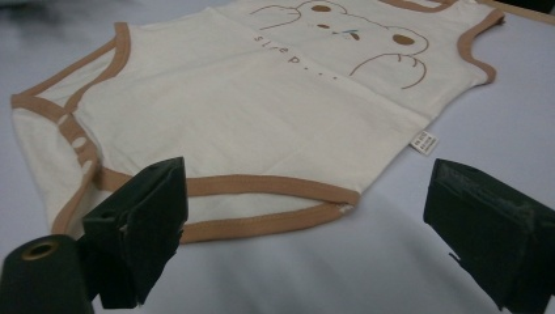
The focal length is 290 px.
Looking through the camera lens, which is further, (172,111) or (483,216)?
(172,111)

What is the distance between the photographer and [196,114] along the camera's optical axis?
20.3cm

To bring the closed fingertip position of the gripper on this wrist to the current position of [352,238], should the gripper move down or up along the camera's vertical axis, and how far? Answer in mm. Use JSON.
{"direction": "down", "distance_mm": 34}

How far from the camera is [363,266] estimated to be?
0.426 feet

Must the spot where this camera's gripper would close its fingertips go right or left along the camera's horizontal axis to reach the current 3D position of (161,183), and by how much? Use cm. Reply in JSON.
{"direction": "left", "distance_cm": 4.0}

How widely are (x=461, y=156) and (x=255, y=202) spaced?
5.15 inches

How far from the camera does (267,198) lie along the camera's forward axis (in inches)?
6.10

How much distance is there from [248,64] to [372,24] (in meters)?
0.15

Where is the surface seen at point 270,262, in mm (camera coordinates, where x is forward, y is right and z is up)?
(131, -3, -49)

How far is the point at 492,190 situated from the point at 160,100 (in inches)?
8.21

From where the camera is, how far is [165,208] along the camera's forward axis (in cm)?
7.7

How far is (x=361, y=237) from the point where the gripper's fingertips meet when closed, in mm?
54

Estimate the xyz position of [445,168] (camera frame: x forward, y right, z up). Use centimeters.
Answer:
(8.3, 5.0, -0.3)

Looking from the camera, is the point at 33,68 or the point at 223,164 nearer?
the point at 223,164

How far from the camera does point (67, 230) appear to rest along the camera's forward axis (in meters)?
0.14

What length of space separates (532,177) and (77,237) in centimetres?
24.9

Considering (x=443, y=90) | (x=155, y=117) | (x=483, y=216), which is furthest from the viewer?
(x=443, y=90)

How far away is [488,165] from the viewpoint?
0.17 metres

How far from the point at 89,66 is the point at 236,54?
130 millimetres

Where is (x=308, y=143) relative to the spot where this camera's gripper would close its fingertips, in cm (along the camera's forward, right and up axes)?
(7.0, 1.1, 1.5)

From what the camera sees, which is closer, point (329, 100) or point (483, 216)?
point (483, 216)

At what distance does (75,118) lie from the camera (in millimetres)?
199

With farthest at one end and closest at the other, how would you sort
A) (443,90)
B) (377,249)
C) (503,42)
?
(503,42) → (443,90) → (377,249)

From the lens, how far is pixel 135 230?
64mm

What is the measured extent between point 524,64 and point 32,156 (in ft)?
1.28

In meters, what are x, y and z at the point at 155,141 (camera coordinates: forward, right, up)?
(0.184, -0.079, 0.010)

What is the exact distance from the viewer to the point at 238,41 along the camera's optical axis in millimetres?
280
